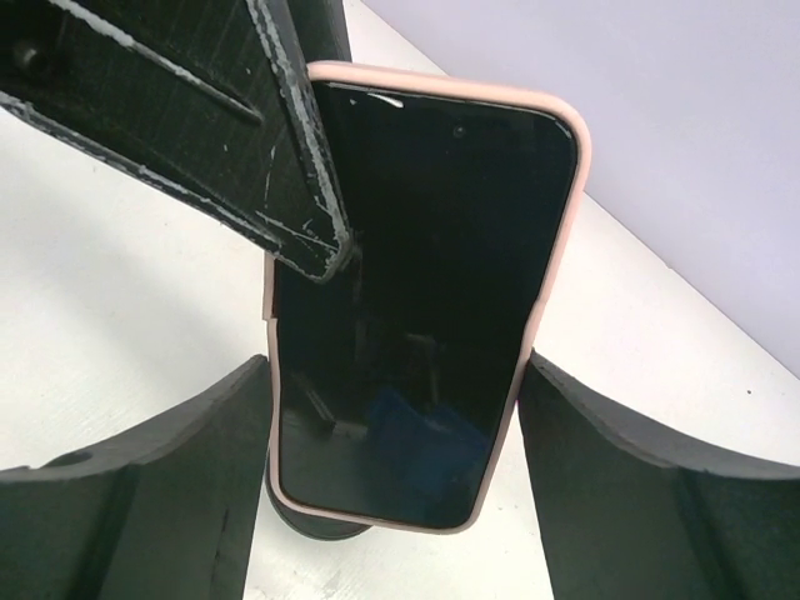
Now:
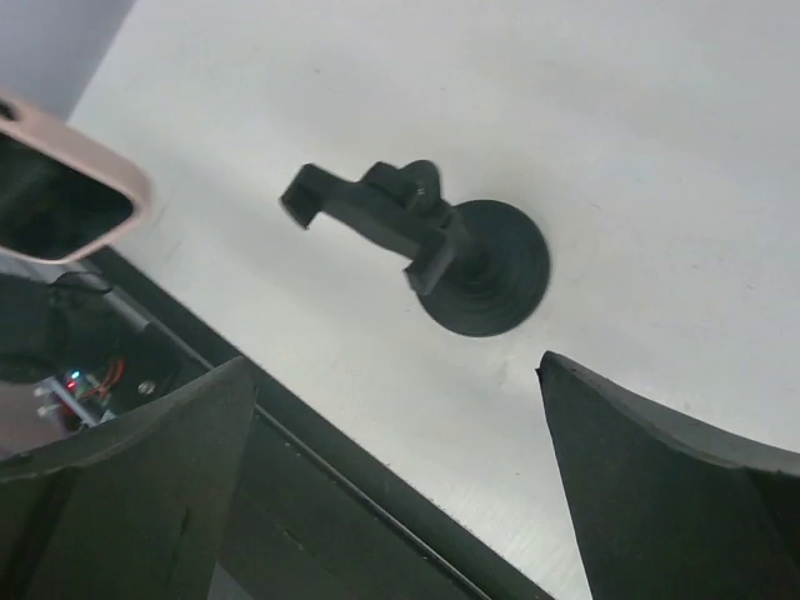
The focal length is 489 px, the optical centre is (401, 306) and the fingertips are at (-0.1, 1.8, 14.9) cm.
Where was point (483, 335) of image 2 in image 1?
[323, 539]
